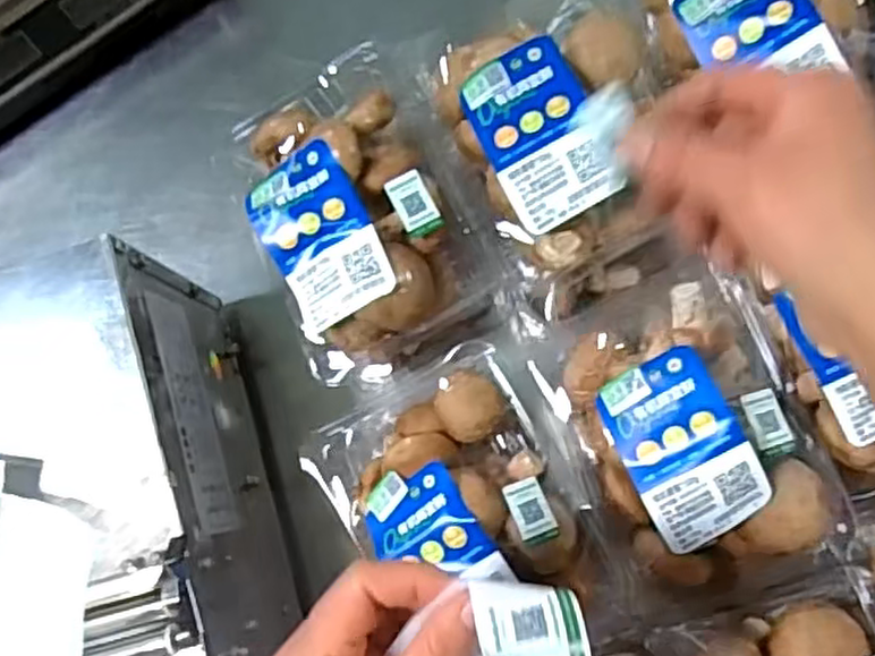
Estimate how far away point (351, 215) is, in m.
0.456
